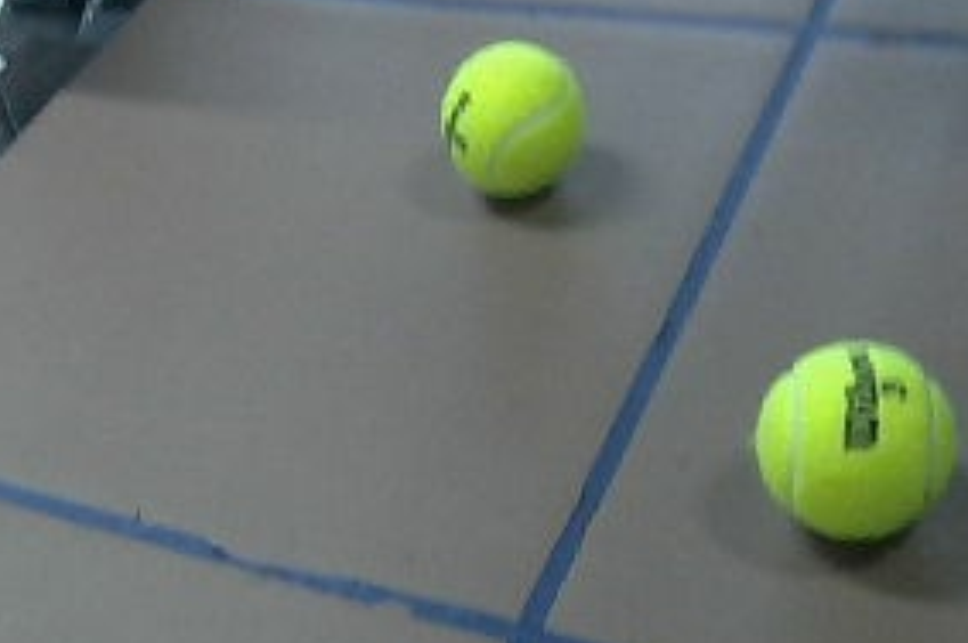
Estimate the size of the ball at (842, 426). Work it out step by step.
Real size ~ 6.7 cm
Endpoints: (788, 372), (926, 510)
Apparent size = sqrt((926 - 788)**2 + (510 - 372)**2) = 195 px
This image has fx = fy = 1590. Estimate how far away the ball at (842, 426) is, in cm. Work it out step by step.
Distance from the camera = focal length * real size / apparent size = 1590 * 6.7 / 195 = 54.6 cm
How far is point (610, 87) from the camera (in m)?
0.823
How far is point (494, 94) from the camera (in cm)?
73.3
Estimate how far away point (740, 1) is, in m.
0.854
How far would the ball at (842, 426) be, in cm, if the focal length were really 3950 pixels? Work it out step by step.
Distance from the camera = focal length * real size / apparent size = 3950 * 6.7 / 195 = 135.7 cm
